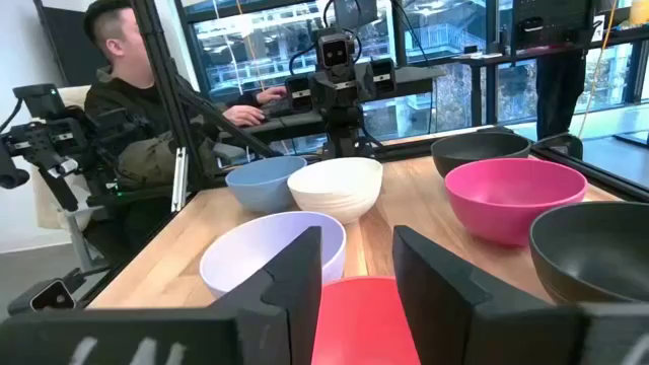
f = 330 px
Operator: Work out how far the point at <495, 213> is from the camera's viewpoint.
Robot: The z-distance from the camera to the point at <495, 213> is 36cm.
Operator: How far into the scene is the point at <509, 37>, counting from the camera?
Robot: Looking through the camera, the point at <509, 37> is about 222cm away.
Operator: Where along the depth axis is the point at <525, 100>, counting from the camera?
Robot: The point at <525, 100> appears at a camera distance of 309cm.
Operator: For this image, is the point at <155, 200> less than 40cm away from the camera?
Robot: No
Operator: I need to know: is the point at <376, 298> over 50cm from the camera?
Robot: No
